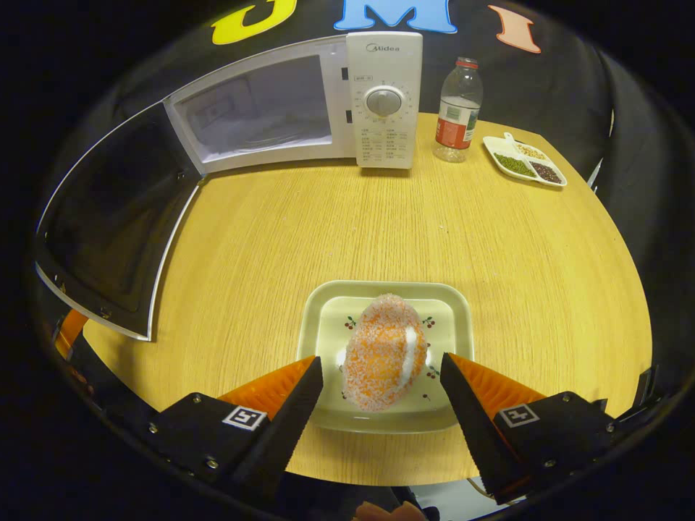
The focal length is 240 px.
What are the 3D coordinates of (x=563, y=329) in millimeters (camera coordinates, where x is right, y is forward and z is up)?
(239, 162, -89)

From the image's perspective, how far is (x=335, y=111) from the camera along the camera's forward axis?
258 mm

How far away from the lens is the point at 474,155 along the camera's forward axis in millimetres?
334

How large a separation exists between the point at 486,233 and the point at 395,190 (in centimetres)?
14.0

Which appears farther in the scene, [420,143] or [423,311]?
[420,143]

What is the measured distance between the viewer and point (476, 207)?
26.9cm

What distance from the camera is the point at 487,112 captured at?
1.397 feet

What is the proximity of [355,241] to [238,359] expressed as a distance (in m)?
0.203

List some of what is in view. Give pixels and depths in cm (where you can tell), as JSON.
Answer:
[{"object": "pale square plate", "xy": [386, 293]}, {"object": "white microwave", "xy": [382, 101], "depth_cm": 20.5}, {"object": "plastic bottle", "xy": [457, 108], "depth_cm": 23.3}]

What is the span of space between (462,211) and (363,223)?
131mm

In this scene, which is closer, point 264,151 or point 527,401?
point 527,401

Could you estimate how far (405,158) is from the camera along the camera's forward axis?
11.28 inches

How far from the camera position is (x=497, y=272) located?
0.216 metres

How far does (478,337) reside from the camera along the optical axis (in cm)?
18.5

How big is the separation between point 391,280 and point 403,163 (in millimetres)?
193

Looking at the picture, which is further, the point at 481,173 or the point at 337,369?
the point at 481,173

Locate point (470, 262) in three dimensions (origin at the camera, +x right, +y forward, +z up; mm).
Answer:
(134, 229, -2)

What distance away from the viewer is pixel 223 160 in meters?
0.355
